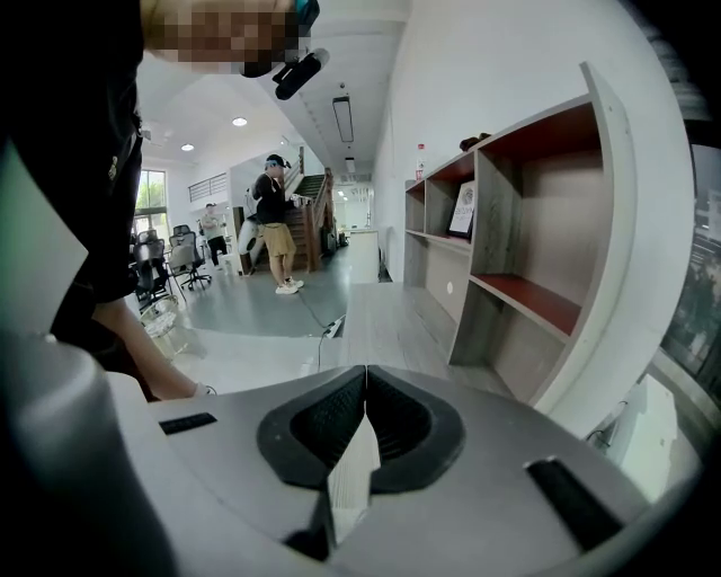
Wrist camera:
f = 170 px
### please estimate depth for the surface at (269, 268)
~306.8 centimetres

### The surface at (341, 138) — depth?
~217.9 centimetres

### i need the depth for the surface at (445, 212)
~58.2 centimetres

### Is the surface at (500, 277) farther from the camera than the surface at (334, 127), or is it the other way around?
the surface at (334, 127)

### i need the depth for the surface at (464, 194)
~48.7 centimetres

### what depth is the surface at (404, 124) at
~104.1 centimetres

